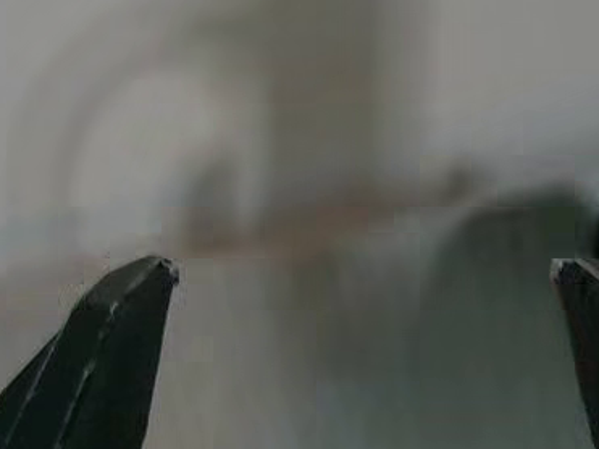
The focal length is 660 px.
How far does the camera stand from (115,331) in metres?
0.083

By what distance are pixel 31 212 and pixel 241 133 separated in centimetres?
10.9

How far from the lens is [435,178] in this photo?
10.13 inches

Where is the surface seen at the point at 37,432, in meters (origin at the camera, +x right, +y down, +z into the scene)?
(-0.027, 0.021, 0.071)

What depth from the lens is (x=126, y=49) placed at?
27.6 cm

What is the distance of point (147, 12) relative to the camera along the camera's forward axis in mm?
271

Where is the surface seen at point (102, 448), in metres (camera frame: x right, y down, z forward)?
(-0.023, 0.026, 0.080)

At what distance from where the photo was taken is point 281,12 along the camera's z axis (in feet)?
0.835

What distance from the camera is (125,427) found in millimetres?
89

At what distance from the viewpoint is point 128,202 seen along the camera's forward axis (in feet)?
0.954

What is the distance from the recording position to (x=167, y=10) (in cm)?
26.9

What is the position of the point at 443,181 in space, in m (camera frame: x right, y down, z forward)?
(0.057, -0.017, 0.259)

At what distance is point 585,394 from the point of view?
103 mm
